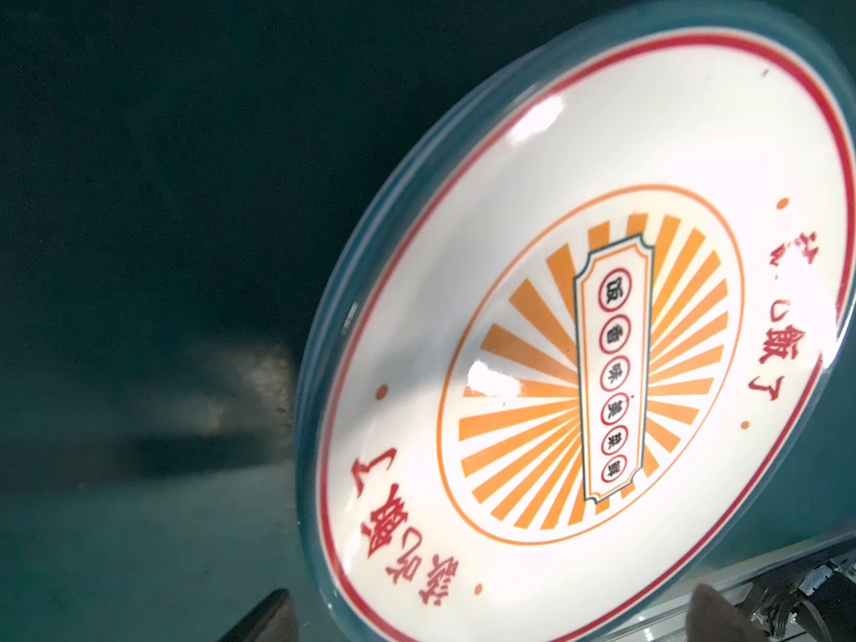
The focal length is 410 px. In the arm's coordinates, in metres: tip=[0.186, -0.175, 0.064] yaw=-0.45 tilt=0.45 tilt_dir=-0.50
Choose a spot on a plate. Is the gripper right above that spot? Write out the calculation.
Plate: pixel (586, 305)
Going straight down, the gripper lands at: (432, 502)
Offset right in the picture: about 0.053 m
Offset up in the picture: about 0.047 m
Picture right, in the arm's axes = (cos(yaw), sin(yaw)) = (cos(-0.45), sin(-0.45)) = (0.900, -0.435)
Picture up, in the arm's axes = (-sin(yaw), cos(yaw)) = (0.435, 0.900)
Move = offset right * picture right + offset up * picture up = 0.053 * (0.900, -0.435) + 0.047 * (0.435, 0.900) = (0.068, 0.019) m
Target = tip + move = (0.186, -0.175) + (0.068, 0.019) = (0.254, -0.156) m
Distance to move = sqrt(0.068^2 + 0.019^2) = 0.071 m
Lined up (within 0.02 m)? 0.071 >= 0.02, so no
